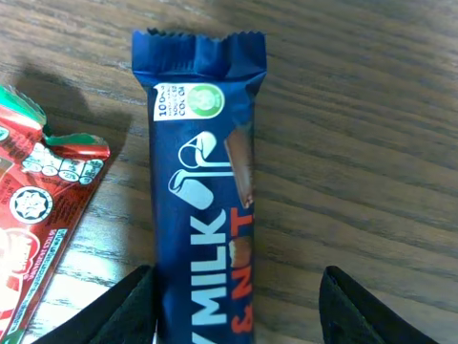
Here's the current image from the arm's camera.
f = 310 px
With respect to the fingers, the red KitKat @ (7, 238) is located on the left.
